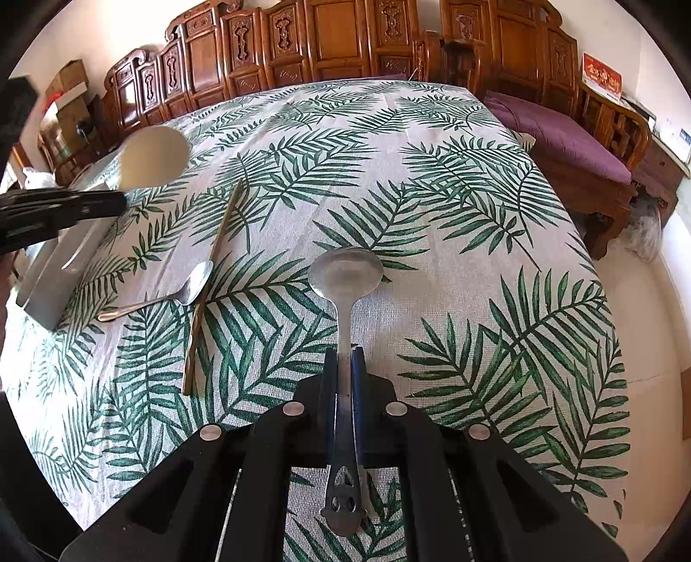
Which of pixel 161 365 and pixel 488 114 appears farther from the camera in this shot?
pixel 488 114

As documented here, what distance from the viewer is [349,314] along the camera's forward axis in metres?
0.13

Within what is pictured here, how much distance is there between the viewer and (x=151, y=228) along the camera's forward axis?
220 mm

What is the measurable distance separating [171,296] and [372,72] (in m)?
1.19

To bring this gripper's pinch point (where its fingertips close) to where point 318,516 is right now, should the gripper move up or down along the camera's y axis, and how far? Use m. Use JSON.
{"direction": "down", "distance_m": 0.064}

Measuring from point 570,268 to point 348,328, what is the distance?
0.559 ft

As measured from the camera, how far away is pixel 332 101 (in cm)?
36.4

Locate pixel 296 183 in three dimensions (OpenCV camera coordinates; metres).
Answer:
(-0.042, -0.096, 0.221)

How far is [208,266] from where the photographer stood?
16.7 centimetres

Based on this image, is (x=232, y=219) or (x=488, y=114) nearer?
(x=232, y=219)

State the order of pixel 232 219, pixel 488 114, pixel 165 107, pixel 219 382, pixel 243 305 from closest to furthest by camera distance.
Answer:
pixel 219 382, pixel 243 305, pixel 232 219, pixel 488 114, pixel 165 107

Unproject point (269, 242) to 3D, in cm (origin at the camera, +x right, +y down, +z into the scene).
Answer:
(-5.3, -3.5, 18.2)

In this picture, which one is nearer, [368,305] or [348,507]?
[348,507]

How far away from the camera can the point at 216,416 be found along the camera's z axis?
11.8 cm

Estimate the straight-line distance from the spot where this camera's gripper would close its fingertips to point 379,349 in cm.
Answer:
1.8

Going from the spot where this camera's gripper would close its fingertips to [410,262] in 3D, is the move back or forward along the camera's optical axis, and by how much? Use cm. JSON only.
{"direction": "forward", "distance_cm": 3.0}

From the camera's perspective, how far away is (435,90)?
39.1 cm

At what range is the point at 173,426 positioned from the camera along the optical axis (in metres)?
0.11

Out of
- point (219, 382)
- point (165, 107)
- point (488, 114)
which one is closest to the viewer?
point (219, 382)

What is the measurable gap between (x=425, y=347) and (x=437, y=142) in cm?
23.5

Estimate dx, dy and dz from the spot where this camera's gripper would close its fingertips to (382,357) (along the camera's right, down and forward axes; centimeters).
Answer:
(1.8, -0.4, 0.0)

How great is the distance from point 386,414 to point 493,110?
795mm

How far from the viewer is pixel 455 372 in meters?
0.12

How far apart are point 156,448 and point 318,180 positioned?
23.6 centimetres

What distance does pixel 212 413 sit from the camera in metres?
0.12

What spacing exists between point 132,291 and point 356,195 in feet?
0.68

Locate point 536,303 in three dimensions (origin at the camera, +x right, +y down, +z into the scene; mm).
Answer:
(119, 7, 134)
